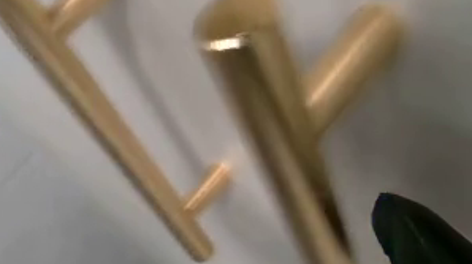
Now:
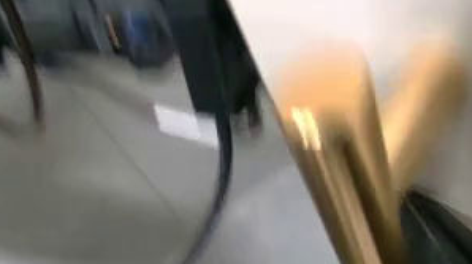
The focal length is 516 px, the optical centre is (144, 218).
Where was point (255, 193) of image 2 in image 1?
out of view
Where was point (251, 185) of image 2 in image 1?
out of view
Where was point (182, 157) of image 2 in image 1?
out of view
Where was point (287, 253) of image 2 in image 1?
out of view
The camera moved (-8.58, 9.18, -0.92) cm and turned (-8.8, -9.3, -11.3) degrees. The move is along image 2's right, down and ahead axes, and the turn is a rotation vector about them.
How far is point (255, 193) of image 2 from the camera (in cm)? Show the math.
Match in image 1: out of view, so can't triangulate
Estimated depth ≈ 90.1 cm
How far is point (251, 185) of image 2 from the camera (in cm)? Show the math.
Match in image 1: out of view, so can't triangulate
Estimated depth ≈ 89.4 cm
